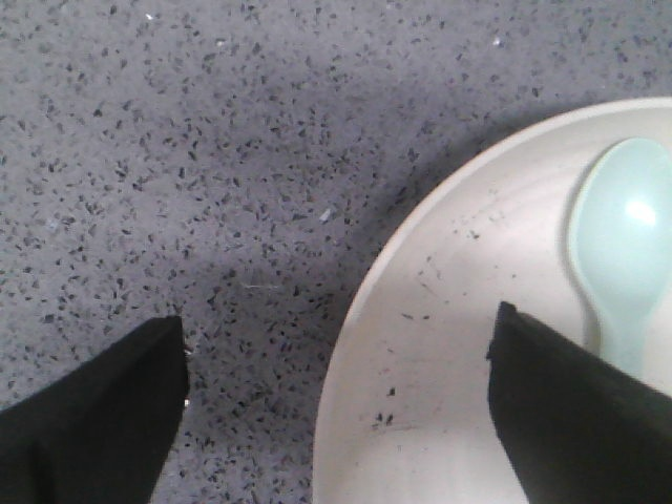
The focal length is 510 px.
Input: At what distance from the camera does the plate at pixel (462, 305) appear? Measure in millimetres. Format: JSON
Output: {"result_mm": 159}
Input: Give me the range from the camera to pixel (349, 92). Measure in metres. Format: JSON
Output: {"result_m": 0.166}
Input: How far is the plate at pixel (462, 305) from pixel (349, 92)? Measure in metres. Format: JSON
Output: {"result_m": 0.076}
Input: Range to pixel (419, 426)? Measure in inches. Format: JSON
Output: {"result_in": 6.2}
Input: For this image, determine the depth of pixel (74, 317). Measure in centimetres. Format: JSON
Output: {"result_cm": 15.5}
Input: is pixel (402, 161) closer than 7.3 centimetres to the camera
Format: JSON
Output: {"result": false}
